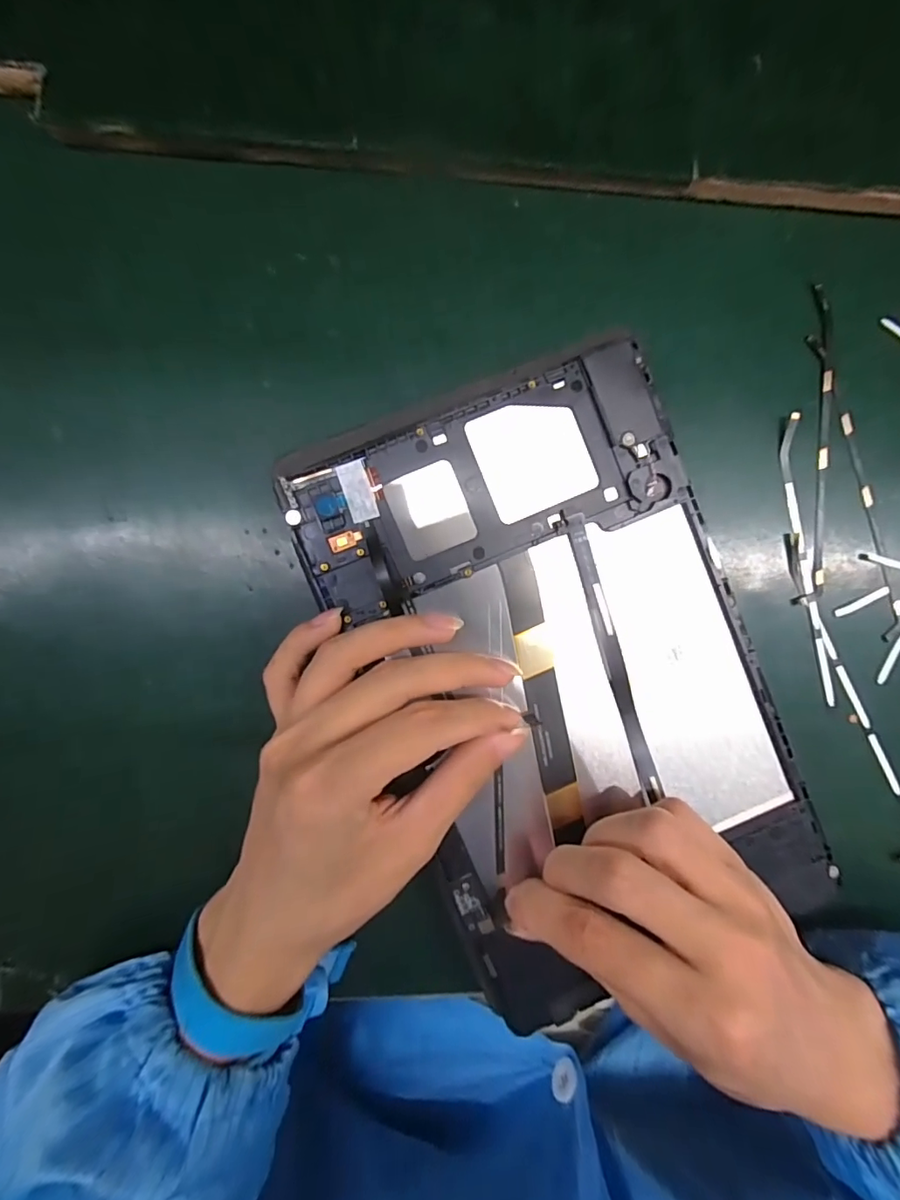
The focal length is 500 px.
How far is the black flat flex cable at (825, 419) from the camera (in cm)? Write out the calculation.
Edges: (813, 283), (821, 593)
Physical size: about 13.9 cm
Size in the image = sqrt((821 - 813)^2 + (593 - 283)^2) = 310 px
Depth = focal length * physical size / size in the image = 500 * 13.9 / 310 = 22.4 cm
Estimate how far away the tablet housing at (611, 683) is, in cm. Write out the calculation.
Edges: (375, 424), (598, 1004)
Physical size: about 24.5 cm
Size in the image = sqrt((598 - 375)^2 + (1004 - 424)^2) = 621 px
Depth = focal length * physical size / size in the image = 500 * 24.5 / 621 = 19.7 cm
